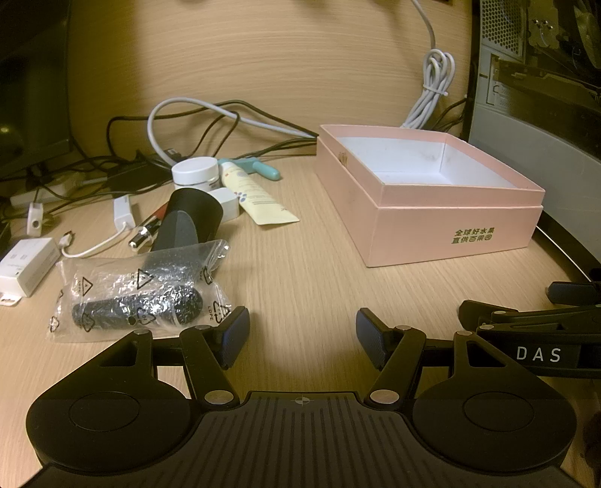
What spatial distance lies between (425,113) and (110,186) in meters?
0.466

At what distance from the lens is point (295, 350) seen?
16.7 cm

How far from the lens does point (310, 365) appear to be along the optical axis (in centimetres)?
15.6

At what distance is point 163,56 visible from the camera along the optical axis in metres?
0.306

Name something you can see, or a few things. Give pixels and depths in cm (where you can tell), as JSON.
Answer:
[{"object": "small white adapter", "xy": [124, 212], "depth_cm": 27.8}, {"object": "cream tube", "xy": [255, 199], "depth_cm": 27.1}, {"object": "chrome lipstick", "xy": [145, 233], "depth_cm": 23.6}, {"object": "white jar", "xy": [195, 173], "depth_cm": 29.5}, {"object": "open pink box", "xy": [451, 225], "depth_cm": 20.2}, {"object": "white charger block", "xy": [26, 265]}]

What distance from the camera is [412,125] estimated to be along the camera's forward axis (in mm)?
364

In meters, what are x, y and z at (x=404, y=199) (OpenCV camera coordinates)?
(0.071, -0.034, 0.186)

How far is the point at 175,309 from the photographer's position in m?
0.150

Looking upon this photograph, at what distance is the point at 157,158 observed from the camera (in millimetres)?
364

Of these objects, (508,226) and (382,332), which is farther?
(508,226)

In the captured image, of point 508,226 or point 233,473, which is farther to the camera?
point 508,226

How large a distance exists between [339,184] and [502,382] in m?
0.241

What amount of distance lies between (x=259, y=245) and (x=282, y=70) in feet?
0.851

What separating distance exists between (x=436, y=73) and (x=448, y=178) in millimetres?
146

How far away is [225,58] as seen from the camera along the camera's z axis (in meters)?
0.322

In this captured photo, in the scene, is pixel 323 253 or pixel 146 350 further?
pixel 323 253

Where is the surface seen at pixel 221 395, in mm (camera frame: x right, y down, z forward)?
(-19, 36, 61)

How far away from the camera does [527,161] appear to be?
0.220 m
